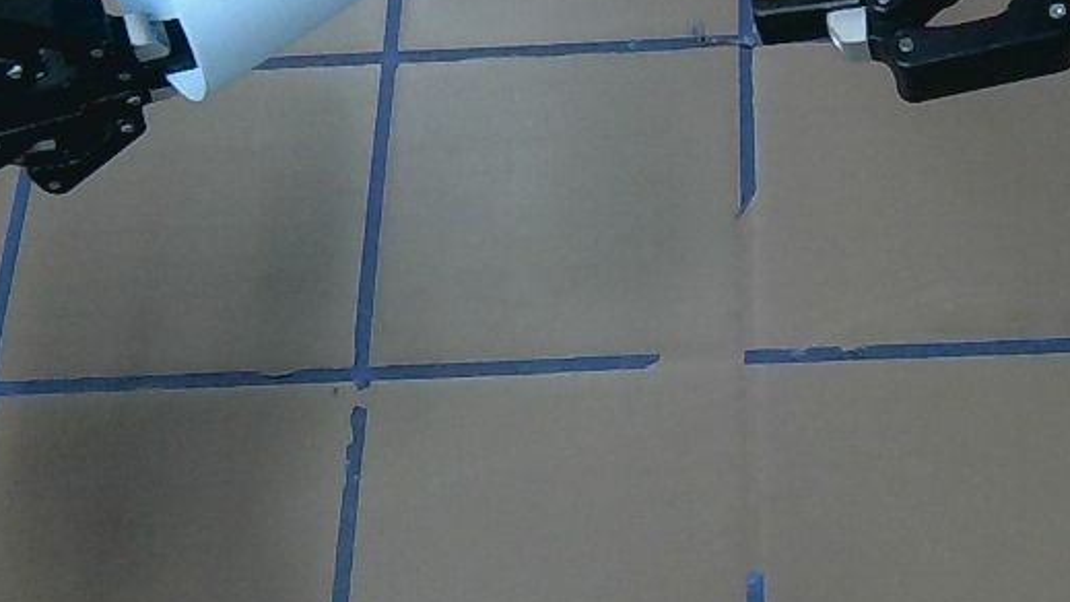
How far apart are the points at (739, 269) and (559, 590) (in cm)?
23.2
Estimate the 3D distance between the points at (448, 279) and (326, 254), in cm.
8.5
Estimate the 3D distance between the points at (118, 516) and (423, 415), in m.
0.190
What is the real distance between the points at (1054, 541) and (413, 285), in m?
0.426
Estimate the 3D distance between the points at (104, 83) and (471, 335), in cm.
34.9
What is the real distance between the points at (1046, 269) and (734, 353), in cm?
20.2
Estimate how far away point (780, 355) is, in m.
0.884
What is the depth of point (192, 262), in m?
0.936
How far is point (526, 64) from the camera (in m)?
0.985
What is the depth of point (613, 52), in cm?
98.5
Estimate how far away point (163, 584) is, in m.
0.841
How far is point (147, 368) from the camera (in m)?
0.903
